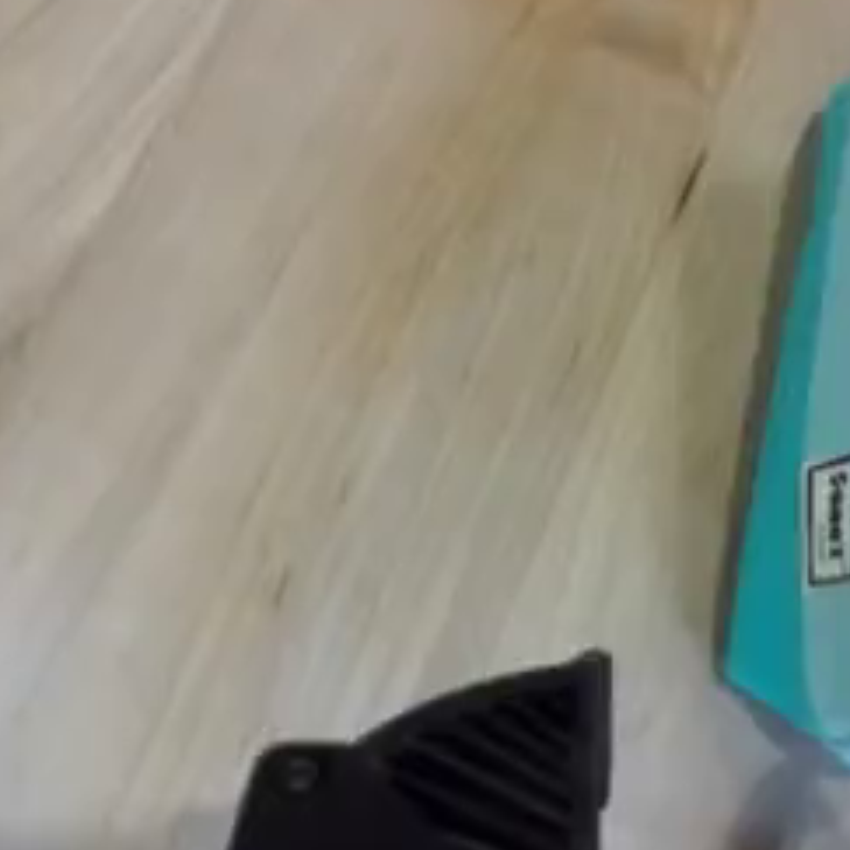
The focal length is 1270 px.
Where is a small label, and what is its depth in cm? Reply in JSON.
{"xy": [830, 477], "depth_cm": 31.7}
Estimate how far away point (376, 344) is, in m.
0.343
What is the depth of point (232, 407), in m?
0.325
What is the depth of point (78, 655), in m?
0.297
